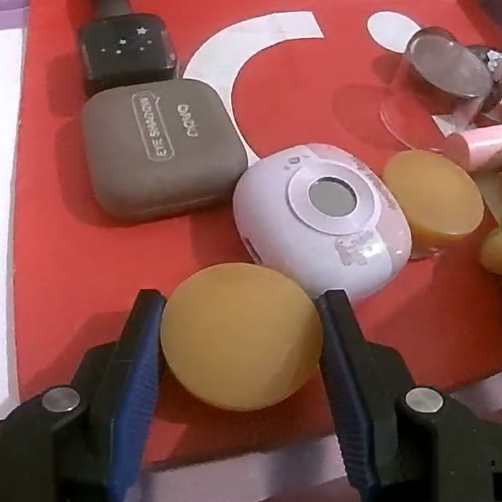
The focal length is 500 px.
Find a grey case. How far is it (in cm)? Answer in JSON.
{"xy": [164, 149], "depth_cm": 14.8}
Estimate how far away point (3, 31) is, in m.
0.202
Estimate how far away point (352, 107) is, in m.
0.202
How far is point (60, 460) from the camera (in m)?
0.065
